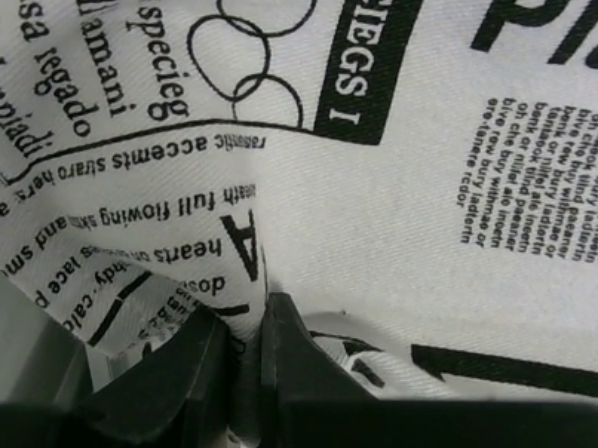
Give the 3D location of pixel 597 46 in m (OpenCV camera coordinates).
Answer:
(0.062, -0.037, 0.124)

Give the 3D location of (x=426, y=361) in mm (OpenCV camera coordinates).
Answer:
(33, 36, 154)

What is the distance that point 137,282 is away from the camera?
0.136m

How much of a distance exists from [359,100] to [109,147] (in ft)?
0.174

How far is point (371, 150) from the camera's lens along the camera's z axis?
13.0cm

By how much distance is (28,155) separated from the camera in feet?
0.392

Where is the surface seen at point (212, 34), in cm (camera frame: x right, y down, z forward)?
(-1.7, -3.6, 11.0)

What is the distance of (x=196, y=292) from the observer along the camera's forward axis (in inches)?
5.22

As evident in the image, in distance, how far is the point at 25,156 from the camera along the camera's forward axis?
0.392 feet

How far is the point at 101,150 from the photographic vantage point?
0.119m

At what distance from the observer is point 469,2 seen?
114mm

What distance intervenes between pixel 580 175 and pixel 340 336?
0.068 meters

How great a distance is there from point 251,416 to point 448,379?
56 mm

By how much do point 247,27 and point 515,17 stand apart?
5.4 centimetres

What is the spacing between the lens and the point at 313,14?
0.111 m

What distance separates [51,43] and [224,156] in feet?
0.130

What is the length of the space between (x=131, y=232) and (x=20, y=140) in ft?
0.097

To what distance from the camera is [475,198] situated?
13.6 centimetres
